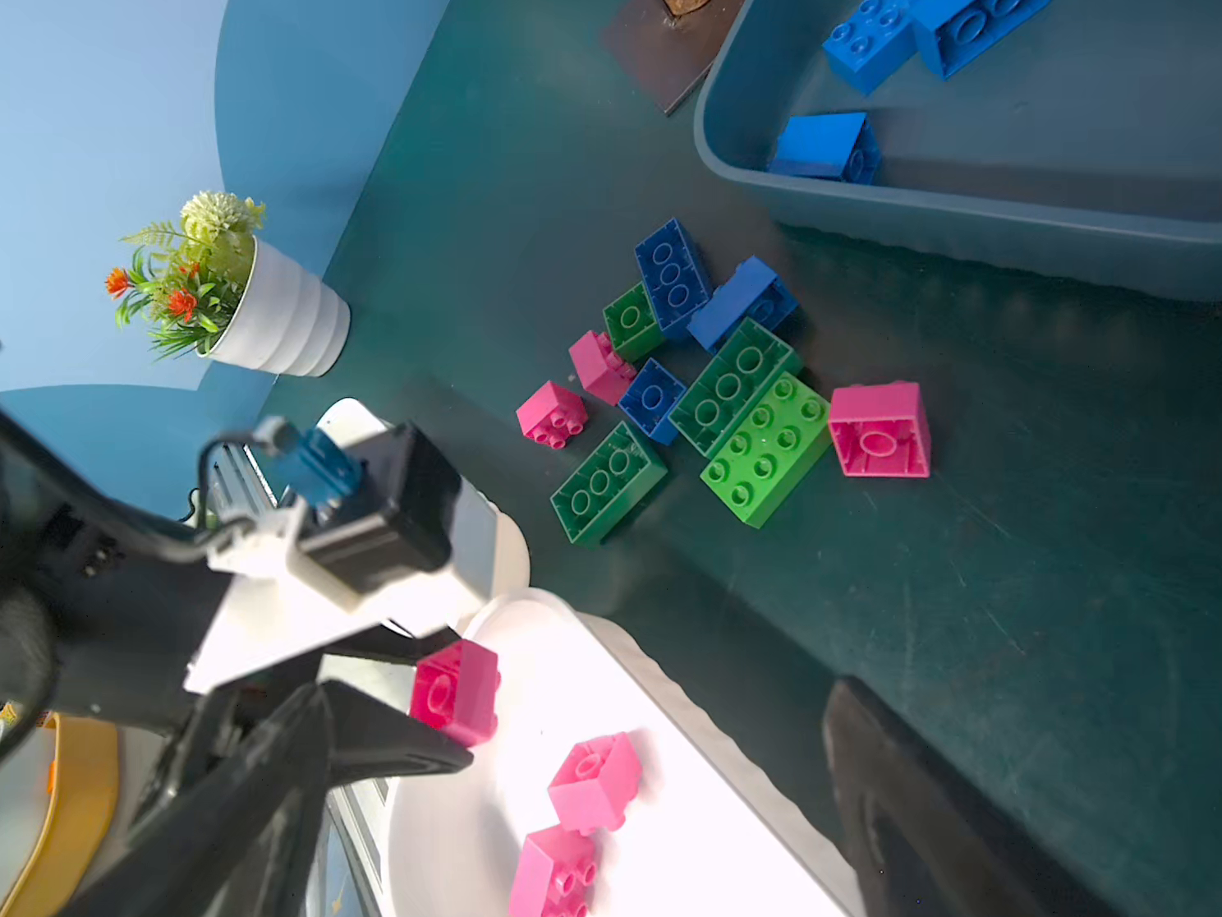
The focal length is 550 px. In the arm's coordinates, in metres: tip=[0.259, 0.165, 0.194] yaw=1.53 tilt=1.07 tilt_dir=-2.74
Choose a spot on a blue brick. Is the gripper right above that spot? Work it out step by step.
Blue brick: pixel (870, 43)
Where the gripper would land: (839, 690)
Offset right in the image ≈ 0.081 m
Offset up in the image ≈ 0.277 m
Image right, in the arm's axes = (cos(yaw), sin(yaw)) = (cos(1.53), sin(1.53)) = (0.041, 0.999)
Image up, in the arm's axes = (-sin(yaw), cos(yaw)) = (-0.999, 0.041)
Move = offset right × image right + offset up × image up = 0.081 × (0.041, 0.999) + 0.277 × (-0.999, 0.041) = (-0.273, 0.092) m
Target = tip + move = (0.259, 0.165) + (-0.273, 0.092) = (-0.014, 0.257) m
Distance to move = √((-0.273)² + 0.092²) = 0.288 m
Lined up (within 0.02 m)? 0.288 ≥ 0.02, so no
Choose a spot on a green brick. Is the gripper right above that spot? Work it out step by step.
Green brick: pixel (778, 444)
Where the gripper would land: (839, 690)
Offset right in the image ≈ -0.001 m
Offset up in the image ≈ 0.094 m
Image right, in the arm's axes = (cos(yaw), sin(yaw)) = (cos(1.53), sin(1.53)) = (0.041, 0.999)
Image up, in the arm's axes = (-sin(yaw), cos(yaw)) = (-0.999, 0.041)
Move = offset right × image right + offset up × image up = -0.001 × (0.041, 0.999) + 0.094 × (-0.999, 0.041) = (-0.094, 0.003) m
Target = tip + move = (0.259, 0.165) + (-0.094, 0.003) = (0.165, 0.168) m
Distance to move = √((-0.094)² + 0.003²) = 0.094 m
Lined up (within 0.02 m)? 0.094 ≥ 0.02, so no
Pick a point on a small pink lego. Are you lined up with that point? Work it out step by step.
Small pink lego: pixel (876, 417)
Where the gripper would land: (839, 690)
Offset right in the image ≈ 0.041 m
Offset up in the image ≈ 0.091 m
Image right, in the arm's axes = (cos(yaw), sin(yaw)) = (cos(1.53), sin(1.53)) = (0.041, 0.999)
Image up, in the arm's axes = (-sin(yaw), cos(yaw)) = (-0.999, 0.041)
Move = offset right × image right + offset up × image up = 0.041 × (0.041, 0.999) + 0.091 × (-0.999, 0.041) = (-0.089, 0.045) m
Target = tip + move = (0.259, 0.165) + (-0.089, 0.045) = (0.170, 0.210) m
Distance to move = √((-0.089)² + 0.045²) = 0.100 m
Lined up (within 0.02 m)? 0.100 ≥ 0.02, so no
